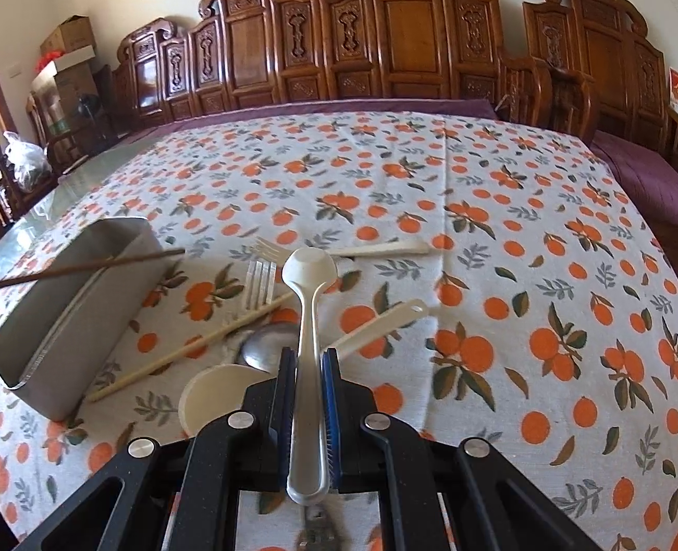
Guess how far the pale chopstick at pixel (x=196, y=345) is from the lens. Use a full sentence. The camera sees the pale chopstick at pixel (x=196, y=345) at a depth of 8.6 in.
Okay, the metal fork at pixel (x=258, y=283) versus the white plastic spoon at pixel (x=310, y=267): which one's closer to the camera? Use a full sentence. For the metal fork at pixel (x=258, y=283) versus the white plastic spoon at pixel (x=310, y=267), closer to the camera is the white plastic spoon.
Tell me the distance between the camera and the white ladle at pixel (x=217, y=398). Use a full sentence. Looking through the camera, the white ladle at pixel (x=217, y=398) is about 6.3 in away.
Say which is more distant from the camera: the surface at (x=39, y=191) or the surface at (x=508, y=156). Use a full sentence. Between the surface at (x=39, y=191) and the surface at (x=508, y=156), the greater distance from the camera belongs to the surface at (x=39, y=191).
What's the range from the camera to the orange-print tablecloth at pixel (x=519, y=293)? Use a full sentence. In this image, the depth of the orange-print tablecloth at pixel (x=519, y=293) is roughly 8.9 in.
